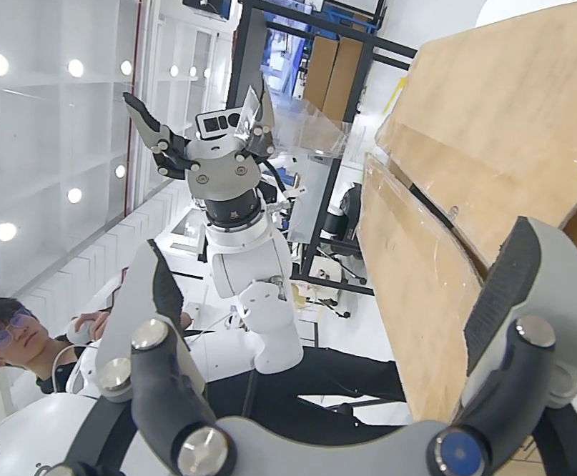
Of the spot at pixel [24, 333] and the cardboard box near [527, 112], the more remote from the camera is the spot at pixel [24, 333].
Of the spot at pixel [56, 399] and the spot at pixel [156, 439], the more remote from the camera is the spot at pixel [56, 399].
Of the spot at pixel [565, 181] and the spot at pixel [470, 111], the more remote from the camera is the spot at pixel [470, 111].
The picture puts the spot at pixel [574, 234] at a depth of 119 millimetres.
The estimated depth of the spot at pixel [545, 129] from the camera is 132 millimetres.
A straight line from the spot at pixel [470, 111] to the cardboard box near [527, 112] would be 57 millimetres long.
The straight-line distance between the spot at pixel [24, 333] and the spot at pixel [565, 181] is 1454 millimetres.
